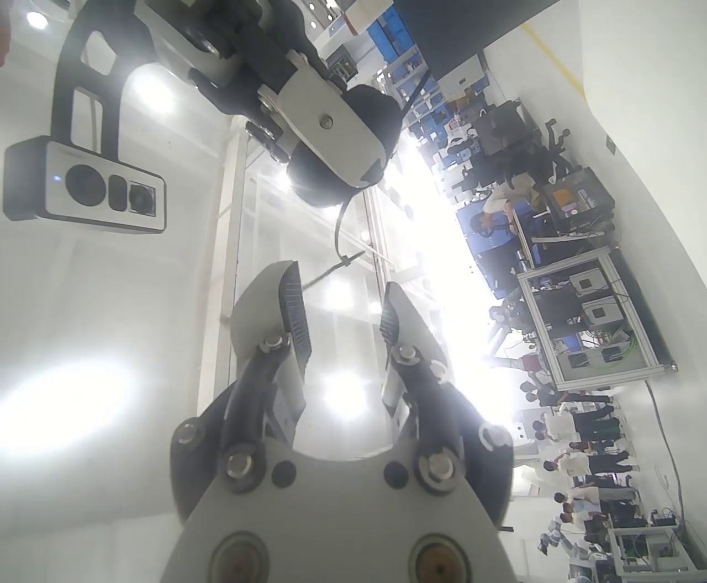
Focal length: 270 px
Guess how far point (303,111) is from the lens.
(A) 0.10 m
(B) 0.05 m
A
What distance separates point (295,216) from point (205,369)?
(A) 0.74 m
(B) 0.34 m
(C) 3.47 m
(D) 1.60 m
C
closer one? point (349,419) / point (295,216)
(A) point (349,419)
(B) point (295,216)
A
Find the distance between point (138,32) and the camera.
(A) 0.43 m
(B) 0.22 m
(C) 0.12 m
(D) 0.06 m
C
Pick the nearer of point (157,54) and point (510,102).
(A) point (510,102)
(B) point (157,54)
B
Point (205,369) is how far from the camera?
(A) 2.71 m
(B) 3.89 m
B
How far is it from point (510,102) over to point (349,419)?
(A) 5.66 m
(B) 1.64 m
(C) 3.05 m
A
In the actual world, point (138,32) is how far from point (303,111)?
(A) 0.11 m
(B) 0.07 m
A
